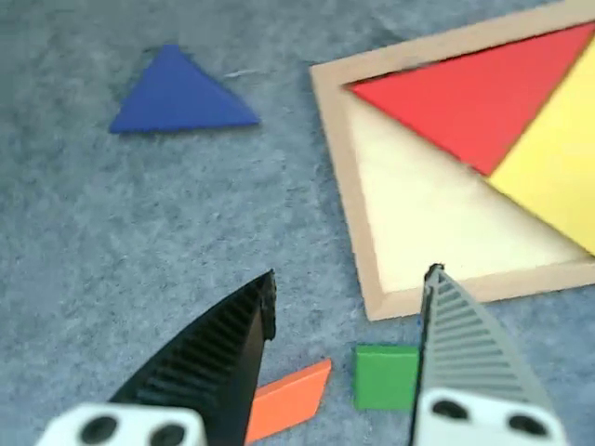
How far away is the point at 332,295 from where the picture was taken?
0.212m

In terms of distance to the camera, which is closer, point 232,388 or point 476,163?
point 232,388

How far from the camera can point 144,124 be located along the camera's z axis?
0.179 m

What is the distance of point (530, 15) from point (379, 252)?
11.3 centimetres

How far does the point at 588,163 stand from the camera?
17.5cm

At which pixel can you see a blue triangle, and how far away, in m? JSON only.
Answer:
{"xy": [177, 94], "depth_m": 0.173}

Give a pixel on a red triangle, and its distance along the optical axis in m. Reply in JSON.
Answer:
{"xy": [474, 98], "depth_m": 0.168}

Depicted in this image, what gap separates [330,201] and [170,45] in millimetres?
94

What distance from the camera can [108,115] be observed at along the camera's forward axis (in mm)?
188

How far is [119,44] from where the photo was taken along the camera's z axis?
0.178 m

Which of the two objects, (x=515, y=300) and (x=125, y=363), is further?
(x=125, y=363)

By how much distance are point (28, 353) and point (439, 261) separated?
0.743 ft

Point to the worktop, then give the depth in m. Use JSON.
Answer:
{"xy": [139, 232], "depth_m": 0.206}

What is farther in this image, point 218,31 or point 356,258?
point 356,258

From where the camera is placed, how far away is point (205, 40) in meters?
0.175

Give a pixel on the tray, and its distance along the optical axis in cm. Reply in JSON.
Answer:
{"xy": [334, 157], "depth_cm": 18.0}

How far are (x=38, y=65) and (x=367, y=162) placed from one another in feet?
0.490

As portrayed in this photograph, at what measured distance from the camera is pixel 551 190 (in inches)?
7.07

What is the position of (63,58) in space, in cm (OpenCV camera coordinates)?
(-10.0, -7.1, 18.1)

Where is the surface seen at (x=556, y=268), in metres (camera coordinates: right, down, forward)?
(0.120, 0.021, 0.195)

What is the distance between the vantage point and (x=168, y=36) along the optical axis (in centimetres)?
17.6
